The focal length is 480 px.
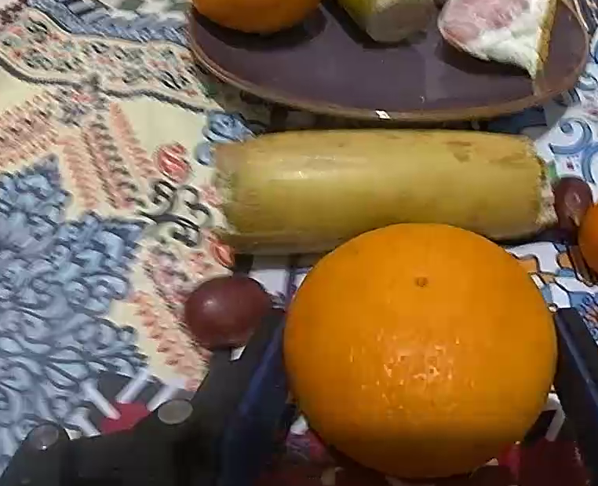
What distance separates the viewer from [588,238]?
133 millimetres

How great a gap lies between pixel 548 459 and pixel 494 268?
6.1cm

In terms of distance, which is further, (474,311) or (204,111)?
(204,111)

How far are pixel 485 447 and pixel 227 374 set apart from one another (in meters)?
0.053

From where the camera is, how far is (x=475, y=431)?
0.274ft

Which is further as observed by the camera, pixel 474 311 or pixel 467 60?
pixel 467 60

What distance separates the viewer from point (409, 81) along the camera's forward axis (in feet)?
0.616

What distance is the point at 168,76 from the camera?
0.193 m

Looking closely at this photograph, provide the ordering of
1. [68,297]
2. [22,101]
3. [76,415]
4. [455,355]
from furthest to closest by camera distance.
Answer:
[22,101] > [68,297] > [76,415] > [455,355]

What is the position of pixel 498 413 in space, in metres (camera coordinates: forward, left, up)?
(0.084, -0.037, -0.034)

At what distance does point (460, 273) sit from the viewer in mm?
96

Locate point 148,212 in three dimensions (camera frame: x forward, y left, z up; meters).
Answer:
(0.160, 0.052, 0.009)

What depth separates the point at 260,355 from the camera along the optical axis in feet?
0.329

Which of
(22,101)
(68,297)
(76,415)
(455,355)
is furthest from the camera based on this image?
(22,101)

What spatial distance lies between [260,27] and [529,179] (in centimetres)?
13.0

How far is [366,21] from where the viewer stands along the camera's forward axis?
19.1 cm

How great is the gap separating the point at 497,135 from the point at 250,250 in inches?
3.43

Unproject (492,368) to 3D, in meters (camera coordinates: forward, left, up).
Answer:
(0.084, -0.035, -0.025)

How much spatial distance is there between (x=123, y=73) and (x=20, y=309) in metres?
0.110

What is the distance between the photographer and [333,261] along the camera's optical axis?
10.8cm

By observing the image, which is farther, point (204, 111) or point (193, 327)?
point (204, 111)

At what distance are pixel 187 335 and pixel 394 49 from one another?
151 millimetres

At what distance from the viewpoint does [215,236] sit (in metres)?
0.158
